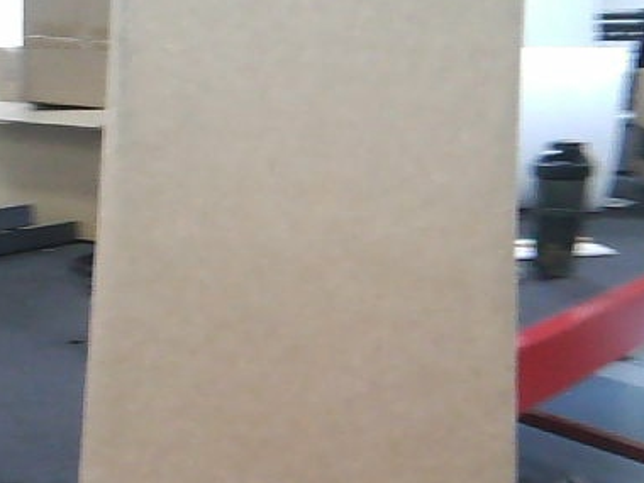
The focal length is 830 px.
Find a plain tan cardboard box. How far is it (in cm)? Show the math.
Position in the image: (300, 351)
Edge pixels: (93, 330), (513, 337)
Apparent size = sqrt((513 - 93)^2 + (337 - 330)^2) = 420 px
Real size ≈ 4.9 cm
Distance = focal length * real size / apparent size = 830 * 4.9 / 420 = 9.7 cm
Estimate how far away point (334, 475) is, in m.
0.096
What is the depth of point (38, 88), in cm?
158.9
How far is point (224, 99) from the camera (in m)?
0.098
